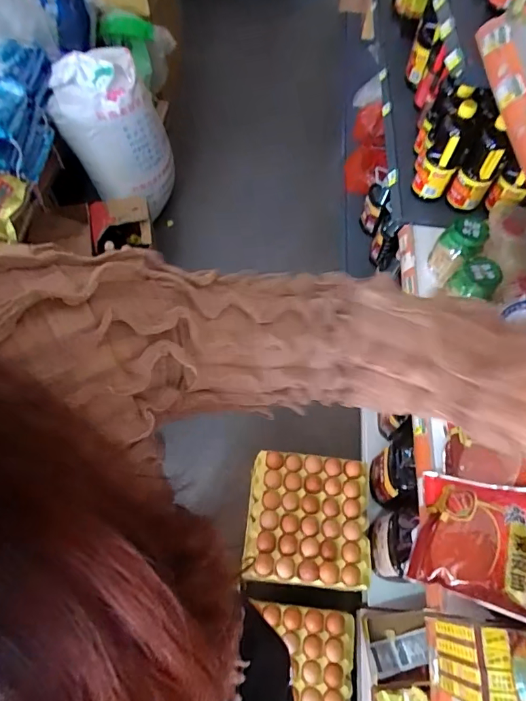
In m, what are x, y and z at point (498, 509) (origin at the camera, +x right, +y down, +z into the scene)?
(0.385, 0.259, 0.708)

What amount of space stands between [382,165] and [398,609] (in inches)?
59.52

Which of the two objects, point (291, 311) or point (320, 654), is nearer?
point (291, 311)

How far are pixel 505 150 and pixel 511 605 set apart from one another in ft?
3.14

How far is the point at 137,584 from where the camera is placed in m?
0.17

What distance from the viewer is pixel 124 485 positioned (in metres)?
0.20

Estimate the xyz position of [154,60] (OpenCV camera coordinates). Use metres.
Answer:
(-0.447, -1.192, 1.780)

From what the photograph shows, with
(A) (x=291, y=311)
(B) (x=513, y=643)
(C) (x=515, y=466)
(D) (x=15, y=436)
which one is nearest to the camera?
(D) (x=15, y=436)

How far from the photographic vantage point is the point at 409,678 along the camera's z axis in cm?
101.0

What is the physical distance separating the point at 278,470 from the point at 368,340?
0.89 metres

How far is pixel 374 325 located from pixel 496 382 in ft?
0.28

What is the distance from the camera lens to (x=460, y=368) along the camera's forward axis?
0.817ft

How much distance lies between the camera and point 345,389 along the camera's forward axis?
0.32m

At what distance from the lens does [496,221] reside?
104.0 centimetres

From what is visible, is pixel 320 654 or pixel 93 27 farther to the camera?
pixel 93 27

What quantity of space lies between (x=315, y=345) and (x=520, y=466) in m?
0.65

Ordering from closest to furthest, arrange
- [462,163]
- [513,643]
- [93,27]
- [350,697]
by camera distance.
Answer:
[513,643] < [350,697] < [462,163] < [93,27]

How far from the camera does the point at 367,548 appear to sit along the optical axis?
41.18 inches

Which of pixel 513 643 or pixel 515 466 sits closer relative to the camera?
pixel 513 643

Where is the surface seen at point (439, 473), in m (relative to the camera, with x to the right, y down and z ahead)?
(0.331, 0.231, 0.811)

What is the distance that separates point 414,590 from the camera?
3.622 feet

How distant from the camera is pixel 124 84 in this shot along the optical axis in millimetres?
1473

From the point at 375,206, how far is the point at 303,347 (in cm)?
156.3
